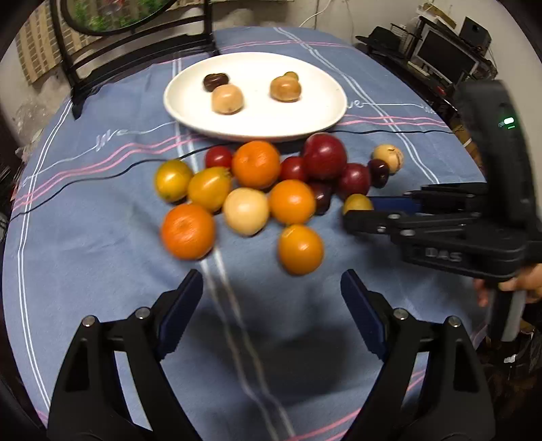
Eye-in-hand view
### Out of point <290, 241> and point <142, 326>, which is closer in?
point <142, 326>

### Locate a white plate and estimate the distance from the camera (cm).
<318, 115>, 25cm

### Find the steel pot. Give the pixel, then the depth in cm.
There isn't a steel pot in this view.

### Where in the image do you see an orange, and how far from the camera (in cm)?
<300, 249>, 15cm

